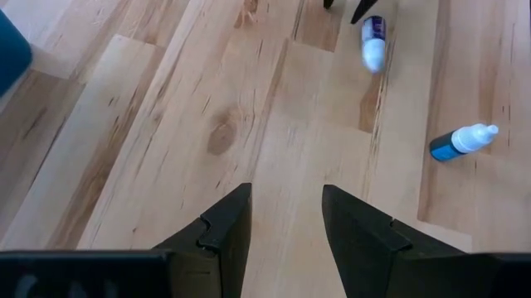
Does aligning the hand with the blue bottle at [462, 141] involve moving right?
Yes.
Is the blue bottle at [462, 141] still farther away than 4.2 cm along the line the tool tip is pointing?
Yes.
